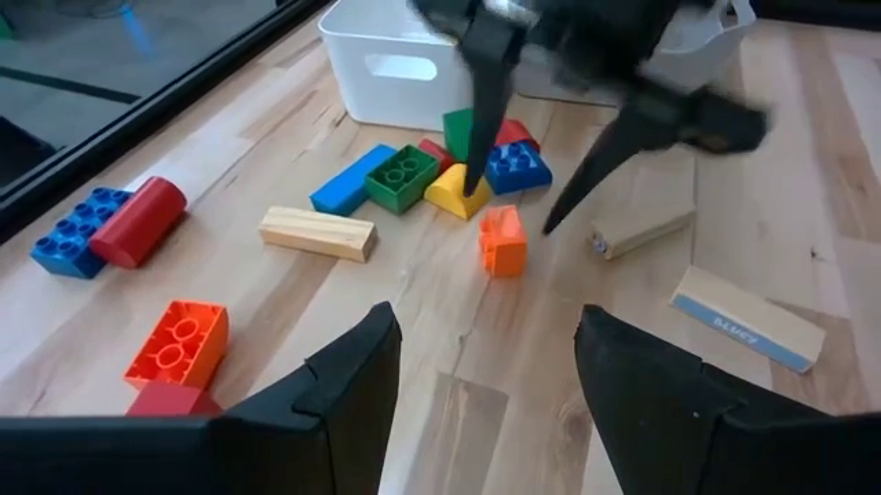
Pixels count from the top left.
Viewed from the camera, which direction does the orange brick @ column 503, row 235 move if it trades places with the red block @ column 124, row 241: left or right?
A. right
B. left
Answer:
B.
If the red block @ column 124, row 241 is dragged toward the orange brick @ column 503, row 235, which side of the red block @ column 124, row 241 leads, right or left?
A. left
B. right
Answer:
B.
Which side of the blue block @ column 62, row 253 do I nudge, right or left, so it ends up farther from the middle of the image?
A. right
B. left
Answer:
A.
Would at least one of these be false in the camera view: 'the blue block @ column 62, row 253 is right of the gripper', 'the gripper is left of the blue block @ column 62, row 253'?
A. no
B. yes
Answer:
B.
